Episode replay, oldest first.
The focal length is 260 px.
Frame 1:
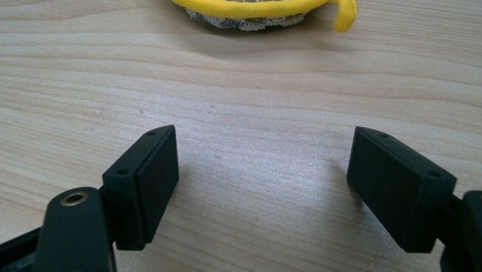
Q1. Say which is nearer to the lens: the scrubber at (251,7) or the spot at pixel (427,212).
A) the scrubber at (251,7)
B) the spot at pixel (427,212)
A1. B)

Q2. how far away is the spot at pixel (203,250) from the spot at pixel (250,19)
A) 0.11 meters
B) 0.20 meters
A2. A)

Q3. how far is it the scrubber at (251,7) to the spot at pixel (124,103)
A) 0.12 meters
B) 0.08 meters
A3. B)

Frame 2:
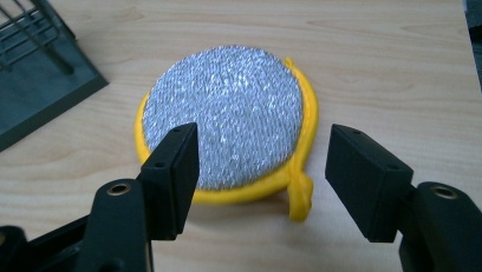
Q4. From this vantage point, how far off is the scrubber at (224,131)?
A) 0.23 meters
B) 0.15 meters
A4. B)

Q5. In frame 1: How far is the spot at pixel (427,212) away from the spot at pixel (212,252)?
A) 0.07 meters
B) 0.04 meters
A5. A)

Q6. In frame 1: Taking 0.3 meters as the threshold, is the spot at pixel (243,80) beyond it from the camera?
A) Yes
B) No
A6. B)

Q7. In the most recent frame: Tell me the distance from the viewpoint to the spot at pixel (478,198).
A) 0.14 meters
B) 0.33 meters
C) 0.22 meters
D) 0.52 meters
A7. A)

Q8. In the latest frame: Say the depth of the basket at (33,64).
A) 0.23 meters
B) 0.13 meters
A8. A)

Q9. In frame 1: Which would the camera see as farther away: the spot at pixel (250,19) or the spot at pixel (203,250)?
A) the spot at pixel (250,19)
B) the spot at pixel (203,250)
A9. A)

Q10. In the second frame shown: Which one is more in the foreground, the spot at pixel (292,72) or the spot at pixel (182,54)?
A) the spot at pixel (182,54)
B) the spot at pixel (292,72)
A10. B)

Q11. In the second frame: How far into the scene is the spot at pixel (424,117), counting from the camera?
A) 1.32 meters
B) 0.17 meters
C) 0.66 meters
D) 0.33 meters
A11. B)

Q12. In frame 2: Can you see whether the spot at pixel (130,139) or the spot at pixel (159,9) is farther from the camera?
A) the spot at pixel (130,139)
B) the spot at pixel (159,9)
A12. B)

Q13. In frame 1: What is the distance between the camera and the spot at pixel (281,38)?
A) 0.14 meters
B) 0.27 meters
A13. A)

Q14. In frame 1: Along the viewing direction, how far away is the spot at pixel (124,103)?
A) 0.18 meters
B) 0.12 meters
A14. B)

